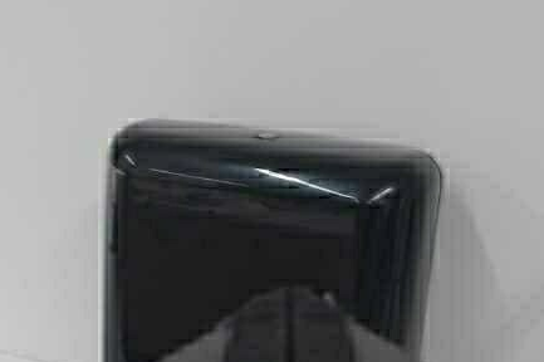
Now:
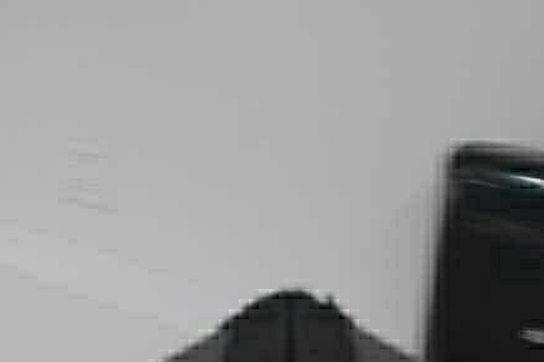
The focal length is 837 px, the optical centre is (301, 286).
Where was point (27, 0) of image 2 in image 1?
out of view
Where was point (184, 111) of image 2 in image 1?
out of view
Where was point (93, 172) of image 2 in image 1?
out of view
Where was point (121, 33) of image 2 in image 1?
out of view
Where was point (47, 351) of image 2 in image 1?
out of view
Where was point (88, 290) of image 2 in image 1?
out of view
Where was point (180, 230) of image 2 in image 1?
out of view
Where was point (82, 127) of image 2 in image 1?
out of view
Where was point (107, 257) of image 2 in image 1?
out of view
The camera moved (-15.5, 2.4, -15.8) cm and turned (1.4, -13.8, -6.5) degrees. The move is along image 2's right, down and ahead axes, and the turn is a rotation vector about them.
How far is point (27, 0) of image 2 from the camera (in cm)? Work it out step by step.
In image 1: out of view, so can't triangulate
Estimated depth ≈ 146.2 cm
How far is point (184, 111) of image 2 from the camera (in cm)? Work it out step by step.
In image 1: out of view, so can't triangulate
Estimated depth ≈ 133.7 cm
